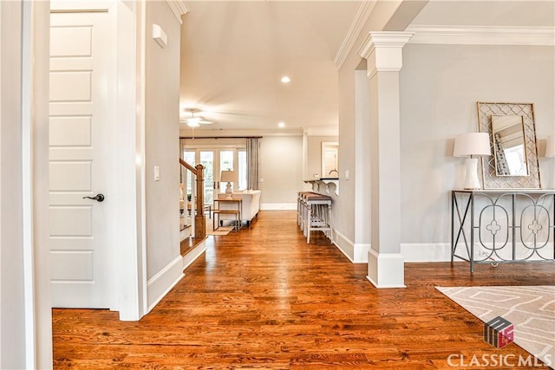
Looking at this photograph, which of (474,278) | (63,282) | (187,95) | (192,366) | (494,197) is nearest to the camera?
(192,366)

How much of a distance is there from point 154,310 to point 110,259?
1.69 ft

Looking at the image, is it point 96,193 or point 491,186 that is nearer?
point 96,193

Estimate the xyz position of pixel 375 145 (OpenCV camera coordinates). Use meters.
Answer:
(0.95, -0.39, 2.60)

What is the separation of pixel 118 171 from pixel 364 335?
1.99 meters

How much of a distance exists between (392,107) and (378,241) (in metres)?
1.26

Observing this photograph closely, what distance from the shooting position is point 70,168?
2041 mm

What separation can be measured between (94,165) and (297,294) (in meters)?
1.93

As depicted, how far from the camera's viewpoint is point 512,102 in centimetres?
320

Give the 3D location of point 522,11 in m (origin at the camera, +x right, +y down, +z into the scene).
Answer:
(2.57, -1.82, 2.81)

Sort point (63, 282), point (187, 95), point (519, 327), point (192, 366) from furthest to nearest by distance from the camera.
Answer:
point (187, 95)
point (63, 282)
point (519, 327)
point (192, 366)

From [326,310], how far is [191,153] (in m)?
8.19

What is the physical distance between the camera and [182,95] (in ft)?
17.9

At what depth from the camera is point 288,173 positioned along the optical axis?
9406 mm

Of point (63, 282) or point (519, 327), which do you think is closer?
point (519, 327)

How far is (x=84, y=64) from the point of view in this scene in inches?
80.4

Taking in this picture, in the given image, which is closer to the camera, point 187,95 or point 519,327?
point 519,327

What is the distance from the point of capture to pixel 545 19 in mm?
2943

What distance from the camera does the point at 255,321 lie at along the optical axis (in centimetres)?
187

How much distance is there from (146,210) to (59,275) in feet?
2.82

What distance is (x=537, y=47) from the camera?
3211 mm

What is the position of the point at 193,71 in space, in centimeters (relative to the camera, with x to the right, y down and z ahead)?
(-134, -181, 427)

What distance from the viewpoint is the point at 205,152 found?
9.18 metres
